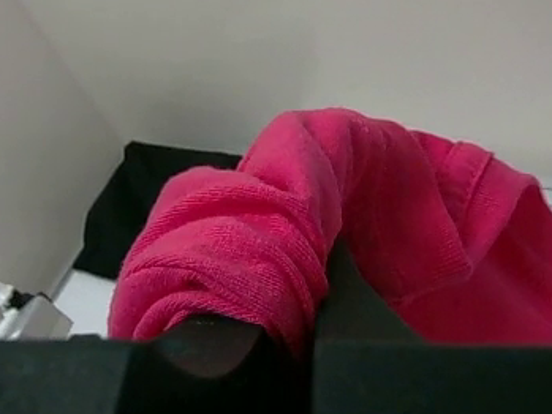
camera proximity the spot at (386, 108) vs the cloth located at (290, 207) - the cloth located at (290, 207)
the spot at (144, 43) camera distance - 78.7 cm
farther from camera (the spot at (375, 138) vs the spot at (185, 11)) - the spot at (185, 11)
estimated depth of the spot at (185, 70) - 79.9 cm
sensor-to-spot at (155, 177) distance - 88.7 cm
